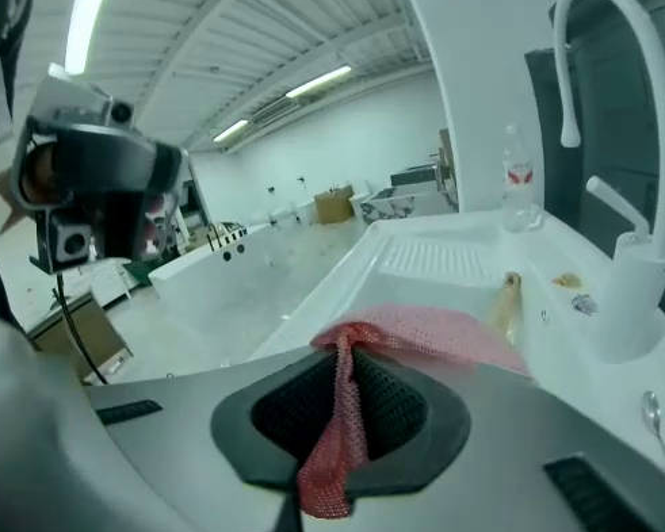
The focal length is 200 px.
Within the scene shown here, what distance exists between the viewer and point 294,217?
193.17 inches

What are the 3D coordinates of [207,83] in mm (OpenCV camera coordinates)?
(-1873, -2551, 2038)

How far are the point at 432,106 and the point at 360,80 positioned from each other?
1.392 metres

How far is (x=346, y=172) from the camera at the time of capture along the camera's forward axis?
4068 mm

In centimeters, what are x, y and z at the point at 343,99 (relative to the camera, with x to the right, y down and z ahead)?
(16.5, -326.1, 325.8)

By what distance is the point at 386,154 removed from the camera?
11.500 ft

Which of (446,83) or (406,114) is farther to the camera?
(406,114)

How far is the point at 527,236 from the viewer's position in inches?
12.60

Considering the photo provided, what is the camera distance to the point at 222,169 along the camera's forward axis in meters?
4.540

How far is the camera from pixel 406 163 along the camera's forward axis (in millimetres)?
3427

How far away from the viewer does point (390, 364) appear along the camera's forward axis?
0.083m

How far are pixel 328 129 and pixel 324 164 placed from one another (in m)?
0.765

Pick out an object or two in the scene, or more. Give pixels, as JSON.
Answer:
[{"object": "pink net scrubber", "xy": [327, 447]}]

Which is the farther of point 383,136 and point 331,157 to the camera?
point 331,157

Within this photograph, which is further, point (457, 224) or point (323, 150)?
point (323, 150)

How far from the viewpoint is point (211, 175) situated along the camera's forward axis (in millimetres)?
4335

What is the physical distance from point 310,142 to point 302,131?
32.2cm

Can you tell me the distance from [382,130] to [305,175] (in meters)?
2.042
